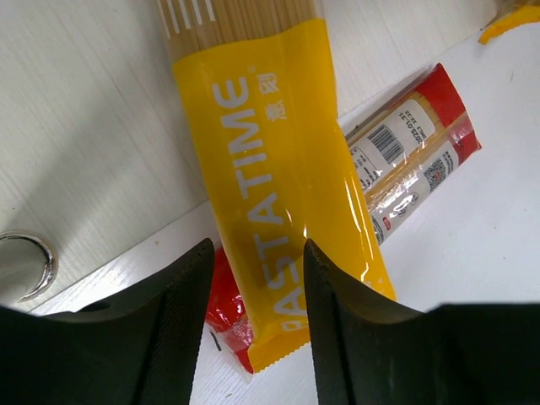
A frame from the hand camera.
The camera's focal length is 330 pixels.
By how much should the gripper move forward to bring its tips level with the yellow pack at pixel 254,71? Roughly is fine. Tell me briefly.

6 cm in the pointing direction.

So if I just push forward from here, do I pass within 2 cm of the yellow pack at pixel 254,71? Answer yes or no.

no

